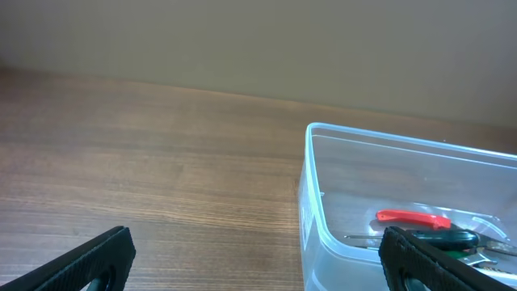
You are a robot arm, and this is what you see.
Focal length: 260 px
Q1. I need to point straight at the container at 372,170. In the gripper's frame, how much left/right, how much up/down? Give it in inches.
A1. Aligning the claw with the container at 372,170 in the end effector's frame takes 5.9 in right and 4.3 in down.

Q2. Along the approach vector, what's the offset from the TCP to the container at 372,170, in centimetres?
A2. 22.7 cm.

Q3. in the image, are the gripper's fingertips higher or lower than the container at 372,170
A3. In the image, the gripper's fingertips appear lower than the container at 372,170.

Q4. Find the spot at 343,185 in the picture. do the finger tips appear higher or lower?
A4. The finger tips are lower in the picture.

